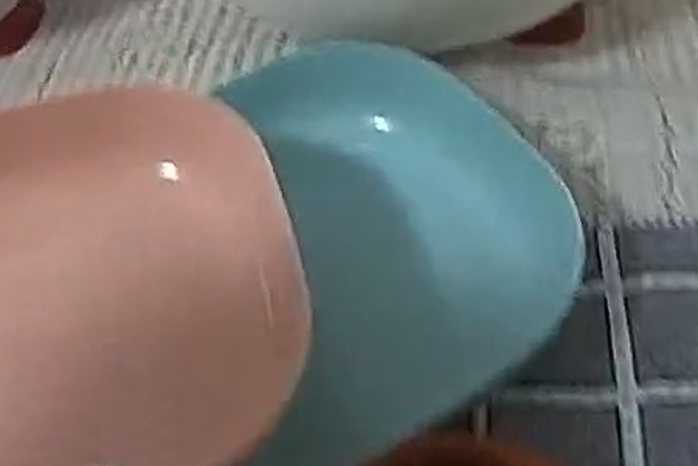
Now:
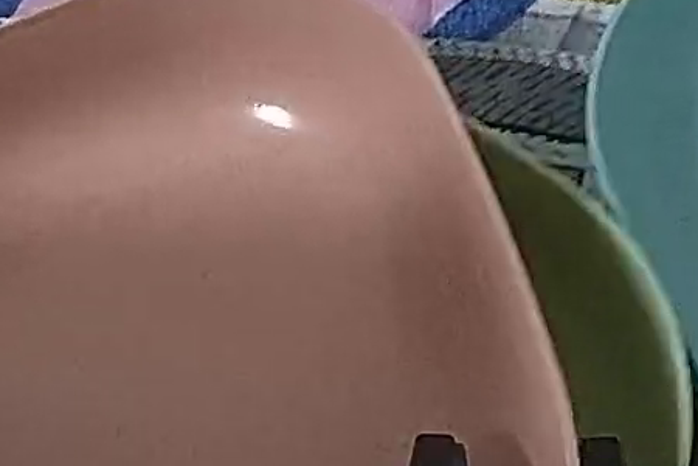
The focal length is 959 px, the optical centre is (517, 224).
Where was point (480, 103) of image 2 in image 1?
hidden
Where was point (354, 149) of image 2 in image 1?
out of view
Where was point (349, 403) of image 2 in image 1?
out of view
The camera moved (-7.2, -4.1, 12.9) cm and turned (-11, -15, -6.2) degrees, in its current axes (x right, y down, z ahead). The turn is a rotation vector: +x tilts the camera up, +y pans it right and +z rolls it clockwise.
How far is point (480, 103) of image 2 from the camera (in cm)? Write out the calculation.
Same point in image 1: hidden, so can't triangulate
Depth ≈ 19.0 cm
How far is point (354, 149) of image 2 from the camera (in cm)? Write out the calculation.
Same point in image 1: out of view, so can't triangulate
Depth ≈ 15.9 cm
